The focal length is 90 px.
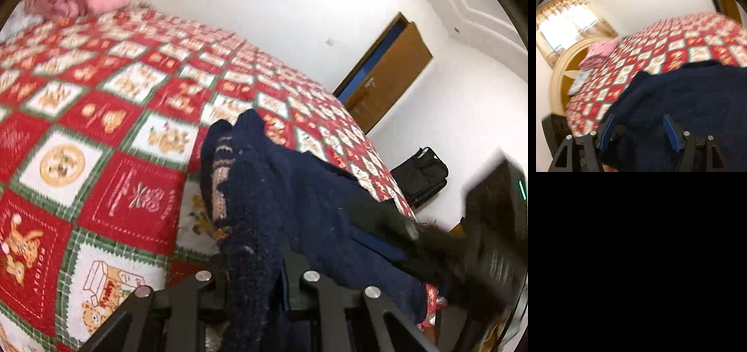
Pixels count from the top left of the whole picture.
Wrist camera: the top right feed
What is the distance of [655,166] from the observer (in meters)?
0.100

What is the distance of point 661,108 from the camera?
174mm

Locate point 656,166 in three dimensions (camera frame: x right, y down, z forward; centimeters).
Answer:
(2.6, 13.0, 9.9)

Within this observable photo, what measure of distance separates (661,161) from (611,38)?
203.0 cm

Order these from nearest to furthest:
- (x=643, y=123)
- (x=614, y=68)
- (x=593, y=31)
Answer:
1. (x=643, y=123)
2. (x=614, y=68)
3. (x=593, y=31)

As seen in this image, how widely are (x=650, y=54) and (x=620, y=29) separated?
72.70 inches

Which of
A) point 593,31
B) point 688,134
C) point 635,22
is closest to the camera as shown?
point 688,134

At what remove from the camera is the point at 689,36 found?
358 mm

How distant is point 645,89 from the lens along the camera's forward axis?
210mm

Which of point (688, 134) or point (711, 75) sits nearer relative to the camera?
point (688, 134)

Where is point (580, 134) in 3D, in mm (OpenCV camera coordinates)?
(-322, 249, 337)

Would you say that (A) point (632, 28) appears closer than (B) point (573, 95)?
No

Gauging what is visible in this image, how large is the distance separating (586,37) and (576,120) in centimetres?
144.7

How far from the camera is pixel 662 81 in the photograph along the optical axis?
0.207 meters

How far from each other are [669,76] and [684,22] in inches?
30.29

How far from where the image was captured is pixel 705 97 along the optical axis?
13.6 centimetres

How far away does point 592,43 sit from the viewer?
4.125 ft

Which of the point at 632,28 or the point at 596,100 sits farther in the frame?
the point at 632,28

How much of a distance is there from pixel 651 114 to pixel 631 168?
0.391 ft

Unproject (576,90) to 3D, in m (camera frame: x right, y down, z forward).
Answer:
(-0.747, 0.041, 0.823)

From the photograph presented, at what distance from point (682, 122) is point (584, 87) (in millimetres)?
937

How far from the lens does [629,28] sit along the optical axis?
5.774 feet

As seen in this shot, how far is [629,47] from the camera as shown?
766 mm
